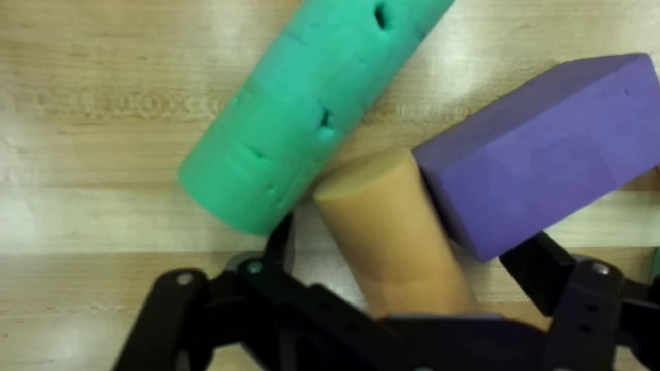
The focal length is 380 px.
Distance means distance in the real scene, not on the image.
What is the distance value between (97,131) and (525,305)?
7.66 inches

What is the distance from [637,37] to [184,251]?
0.200 m

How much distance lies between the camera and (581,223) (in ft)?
0.553

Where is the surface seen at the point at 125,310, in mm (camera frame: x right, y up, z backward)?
(-84, -52, -155)

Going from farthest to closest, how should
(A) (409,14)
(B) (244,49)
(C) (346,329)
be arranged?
(B) (244,49)
(A) (409,14)
(C) (346,329)

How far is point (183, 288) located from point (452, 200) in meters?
0.081

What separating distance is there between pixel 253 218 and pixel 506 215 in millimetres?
79

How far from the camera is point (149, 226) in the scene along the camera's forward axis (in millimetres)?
149

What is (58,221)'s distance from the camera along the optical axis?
0.145 m

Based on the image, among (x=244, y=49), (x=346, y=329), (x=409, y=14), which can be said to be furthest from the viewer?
(x=244, y=49)

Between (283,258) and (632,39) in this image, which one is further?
(632,39)

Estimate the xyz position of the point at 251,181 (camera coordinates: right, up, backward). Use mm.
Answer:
(-23, 1, -111)

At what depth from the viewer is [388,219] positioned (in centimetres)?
11.6

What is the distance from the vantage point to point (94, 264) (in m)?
0.150

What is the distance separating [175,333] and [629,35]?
19.1 centimetres

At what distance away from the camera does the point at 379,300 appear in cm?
12.6

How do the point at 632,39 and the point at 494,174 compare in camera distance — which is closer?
the point at 494,174

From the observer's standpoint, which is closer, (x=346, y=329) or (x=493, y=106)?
(x=346, y=329)

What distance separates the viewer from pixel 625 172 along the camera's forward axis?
0.117 meters

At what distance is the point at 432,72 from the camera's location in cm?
14.6

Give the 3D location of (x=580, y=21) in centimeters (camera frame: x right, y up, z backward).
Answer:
(9.8, 6.4, -14.8)

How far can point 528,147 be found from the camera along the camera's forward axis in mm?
114
